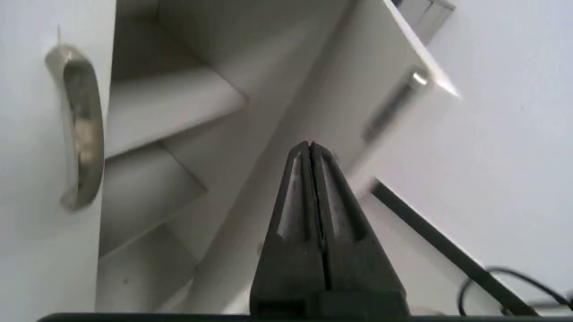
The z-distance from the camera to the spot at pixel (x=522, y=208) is 1005 millimeters.
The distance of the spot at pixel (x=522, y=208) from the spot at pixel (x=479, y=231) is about 167 millimeters.
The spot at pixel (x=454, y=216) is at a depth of 1025 millimeters.
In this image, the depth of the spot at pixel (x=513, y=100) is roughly 928 millimeters.
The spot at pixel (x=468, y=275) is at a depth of 1062 millimeters.
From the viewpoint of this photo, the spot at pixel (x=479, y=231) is 1018 millimeters away.
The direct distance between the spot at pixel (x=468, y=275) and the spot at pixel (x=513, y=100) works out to 637 millimeters.
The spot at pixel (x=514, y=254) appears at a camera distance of 1007 millimeters.
